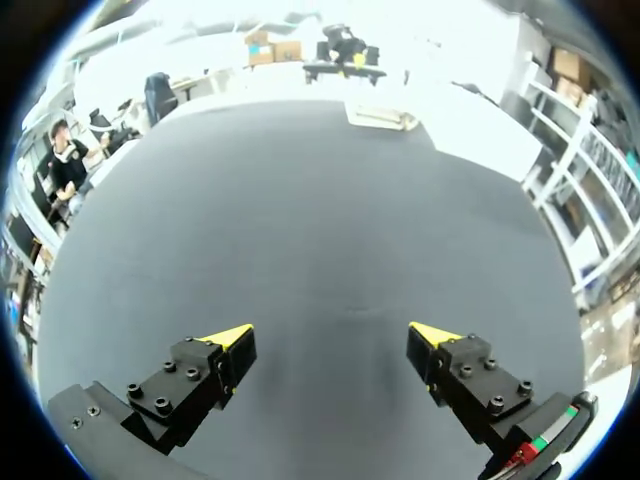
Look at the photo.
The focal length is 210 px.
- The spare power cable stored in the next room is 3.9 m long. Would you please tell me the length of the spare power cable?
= 3.9 m
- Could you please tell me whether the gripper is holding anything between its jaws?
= No, there is nothing between the jaws.
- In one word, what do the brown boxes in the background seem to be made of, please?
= Cardboard
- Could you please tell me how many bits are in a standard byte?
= Eight bits
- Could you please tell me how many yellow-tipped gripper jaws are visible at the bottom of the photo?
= Two jaws
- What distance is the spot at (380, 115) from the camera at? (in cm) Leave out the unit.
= 44.0
